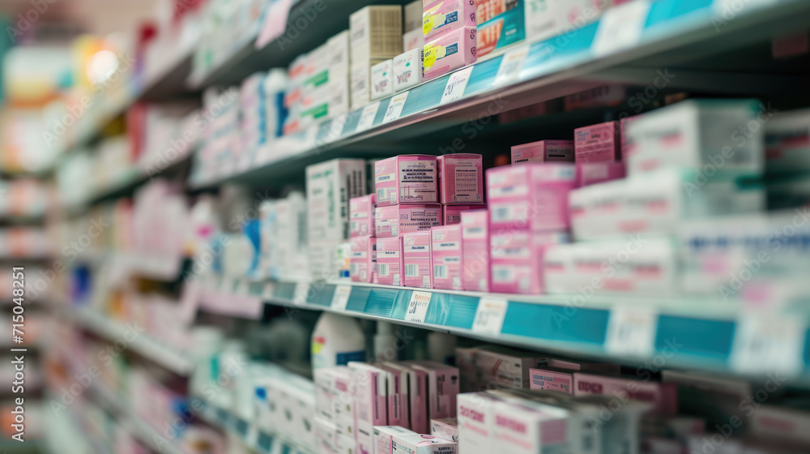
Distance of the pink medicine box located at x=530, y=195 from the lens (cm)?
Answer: 104.7 centimetres
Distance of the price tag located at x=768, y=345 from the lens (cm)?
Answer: 81.2 centimetres
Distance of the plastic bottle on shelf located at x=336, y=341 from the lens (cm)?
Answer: 156.9 centimetres
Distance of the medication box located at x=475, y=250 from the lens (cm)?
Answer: 114.0 centimetres
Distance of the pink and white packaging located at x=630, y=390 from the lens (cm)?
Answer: 107.7 centimetres
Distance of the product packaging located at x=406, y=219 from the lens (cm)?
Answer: 131.3 centimetres
